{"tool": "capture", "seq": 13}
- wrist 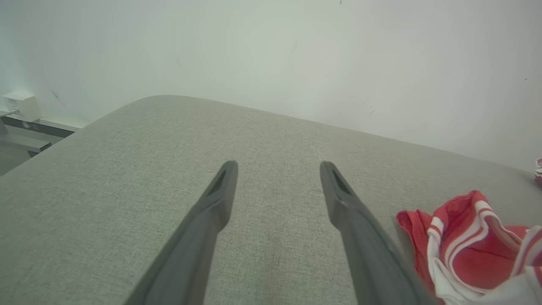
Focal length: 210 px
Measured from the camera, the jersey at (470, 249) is 173 millimetres away.
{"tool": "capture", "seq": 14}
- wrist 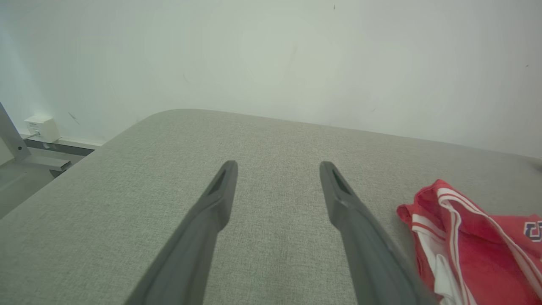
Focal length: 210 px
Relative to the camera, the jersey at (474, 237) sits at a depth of 198 millimetres.
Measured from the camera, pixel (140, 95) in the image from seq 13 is 655 millimetres away.
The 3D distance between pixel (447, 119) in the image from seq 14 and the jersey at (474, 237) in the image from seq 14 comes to 582 millimetres.
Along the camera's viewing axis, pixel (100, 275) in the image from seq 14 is 171 millimetres out.
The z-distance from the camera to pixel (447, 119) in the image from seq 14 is 620 millimetres.
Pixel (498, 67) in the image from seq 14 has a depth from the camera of 530 millimetres.
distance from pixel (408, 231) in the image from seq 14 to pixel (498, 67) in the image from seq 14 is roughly 658 millimetres
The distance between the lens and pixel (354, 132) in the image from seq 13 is 440 millimetres.
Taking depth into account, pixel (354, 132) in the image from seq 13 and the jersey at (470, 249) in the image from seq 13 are 303 millimetres apart.
